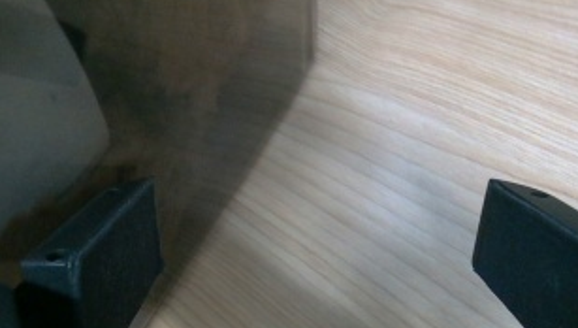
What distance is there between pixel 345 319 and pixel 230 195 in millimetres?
63

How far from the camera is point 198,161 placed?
0.169 meters

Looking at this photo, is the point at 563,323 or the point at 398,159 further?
the point at 398,159

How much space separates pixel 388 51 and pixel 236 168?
3.34 inches

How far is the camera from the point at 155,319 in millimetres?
139

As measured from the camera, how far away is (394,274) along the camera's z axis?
136 millimetres

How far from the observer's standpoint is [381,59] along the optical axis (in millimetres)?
182

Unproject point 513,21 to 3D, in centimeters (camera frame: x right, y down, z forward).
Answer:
(9.6, -6.1, 18.1)

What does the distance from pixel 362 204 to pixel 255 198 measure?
41 millimetres

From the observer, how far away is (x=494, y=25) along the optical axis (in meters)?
0.182

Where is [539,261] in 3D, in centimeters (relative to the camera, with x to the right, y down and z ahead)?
(4.8, 1.9, 7.8)

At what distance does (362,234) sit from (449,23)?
10.7cm

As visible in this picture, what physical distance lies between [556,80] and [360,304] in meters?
0.116

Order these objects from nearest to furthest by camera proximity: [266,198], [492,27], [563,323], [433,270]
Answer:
1. [563,323]
2. [433,270]
3. [266,198]
4. [492,27]

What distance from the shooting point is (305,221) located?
150 millimetres

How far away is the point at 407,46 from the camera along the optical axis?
0.602 ft

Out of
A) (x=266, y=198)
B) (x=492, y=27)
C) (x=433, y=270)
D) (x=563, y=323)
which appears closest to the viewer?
(x=563, y=323)

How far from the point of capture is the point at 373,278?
0.448ft

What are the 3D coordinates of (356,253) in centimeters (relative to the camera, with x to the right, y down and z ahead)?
(2.3, 3.1, 14.1)

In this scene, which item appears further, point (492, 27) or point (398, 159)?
point (492, 27)

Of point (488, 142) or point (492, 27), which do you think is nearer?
point (488, 142)

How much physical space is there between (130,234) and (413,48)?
0.147m

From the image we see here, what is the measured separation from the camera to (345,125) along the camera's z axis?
168mm
